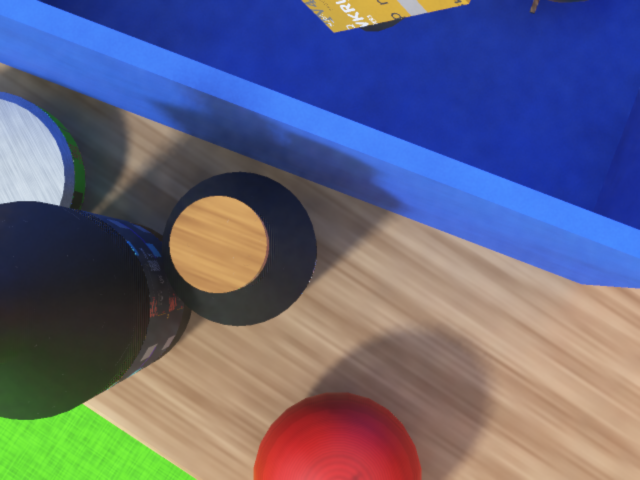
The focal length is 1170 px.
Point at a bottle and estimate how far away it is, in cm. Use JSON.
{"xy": [239, 249], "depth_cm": 36.1}
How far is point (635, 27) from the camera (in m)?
0.59
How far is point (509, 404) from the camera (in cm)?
59.0
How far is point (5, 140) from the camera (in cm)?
55.8
